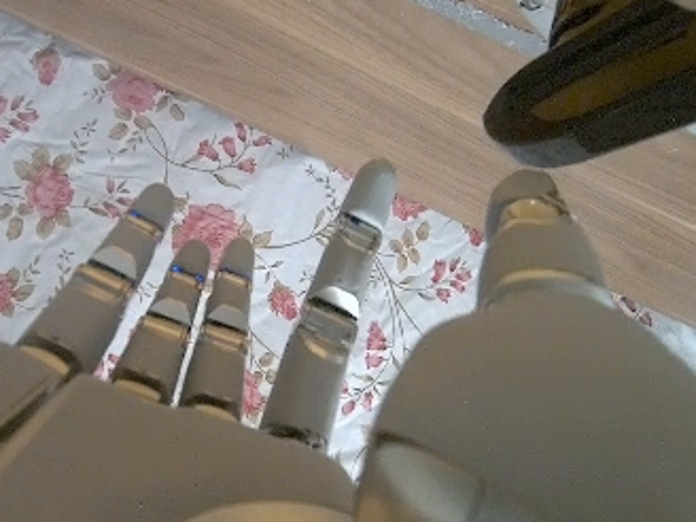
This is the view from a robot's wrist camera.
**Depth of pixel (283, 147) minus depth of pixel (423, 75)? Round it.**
~6 in

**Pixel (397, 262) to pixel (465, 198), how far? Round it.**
~4 in

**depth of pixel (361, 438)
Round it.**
~23 in

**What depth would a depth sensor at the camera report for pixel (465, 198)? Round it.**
~24 in

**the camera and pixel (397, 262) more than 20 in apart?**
yes

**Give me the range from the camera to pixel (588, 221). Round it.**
~23 in

